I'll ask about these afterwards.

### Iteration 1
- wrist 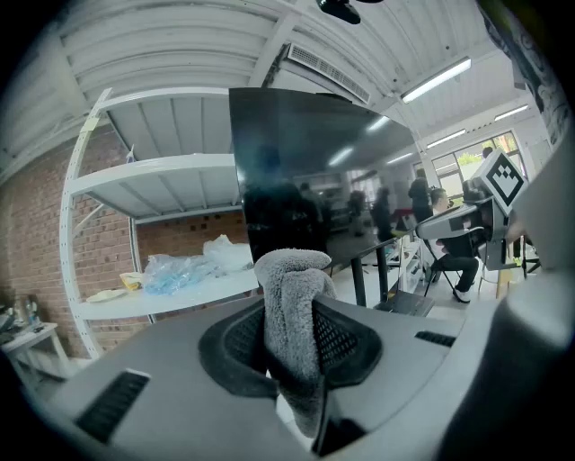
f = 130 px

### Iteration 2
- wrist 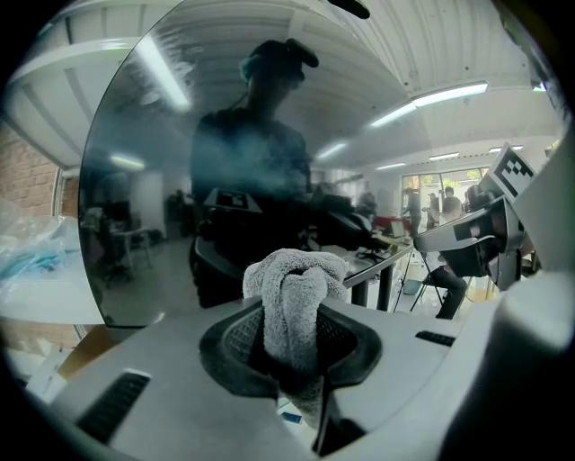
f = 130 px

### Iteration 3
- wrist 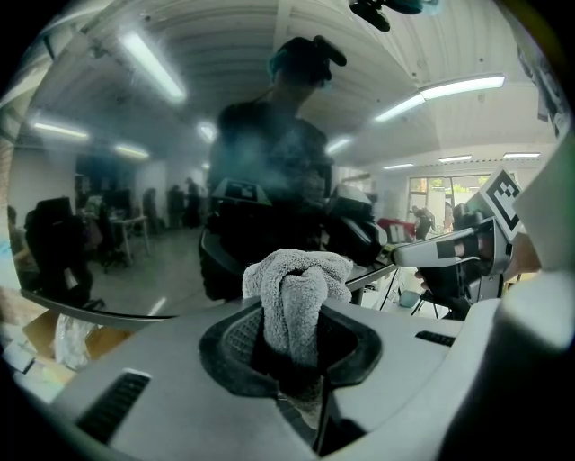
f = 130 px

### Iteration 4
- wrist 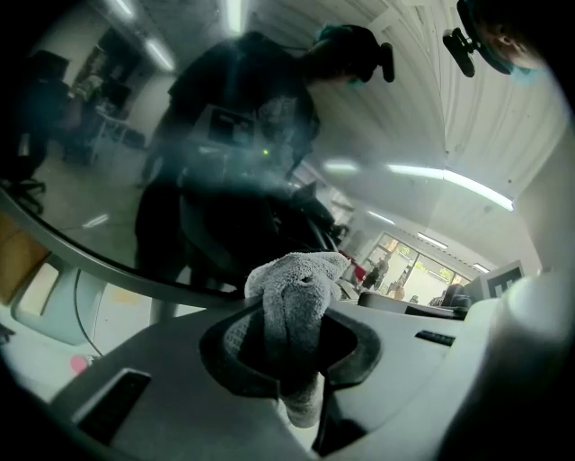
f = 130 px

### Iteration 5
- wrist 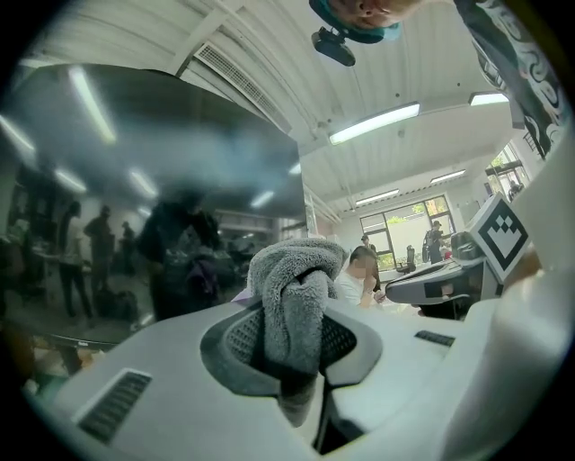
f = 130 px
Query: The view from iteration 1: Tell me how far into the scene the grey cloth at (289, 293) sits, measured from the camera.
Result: 9.4cm.
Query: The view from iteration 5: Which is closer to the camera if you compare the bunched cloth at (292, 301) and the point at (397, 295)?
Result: The bunched cloth at (292, 301).
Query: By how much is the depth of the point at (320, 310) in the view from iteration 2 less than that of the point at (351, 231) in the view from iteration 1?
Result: 39.1cm.
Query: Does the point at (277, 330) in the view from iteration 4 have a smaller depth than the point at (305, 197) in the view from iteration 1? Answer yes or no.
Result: Yes.
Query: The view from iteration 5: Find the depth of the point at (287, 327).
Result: 8.1cm.
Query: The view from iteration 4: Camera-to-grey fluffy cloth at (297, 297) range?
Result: 7.6cm.
